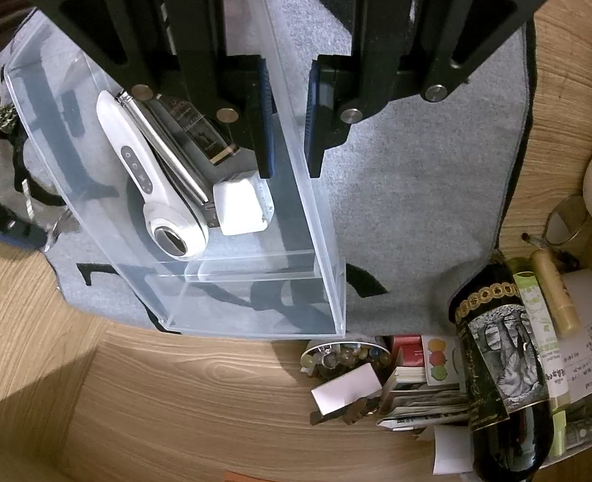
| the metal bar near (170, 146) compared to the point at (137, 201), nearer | the metal bar near (170, 146) |
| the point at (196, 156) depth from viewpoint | 185mm |
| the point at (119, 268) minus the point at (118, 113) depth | 30mm |
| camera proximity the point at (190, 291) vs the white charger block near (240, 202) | the white charger block near (240, 202) |
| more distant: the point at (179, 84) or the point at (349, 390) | the point at (349, 390) |
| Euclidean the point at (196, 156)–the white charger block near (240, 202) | 55mm |
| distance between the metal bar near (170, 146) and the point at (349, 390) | 281mm |
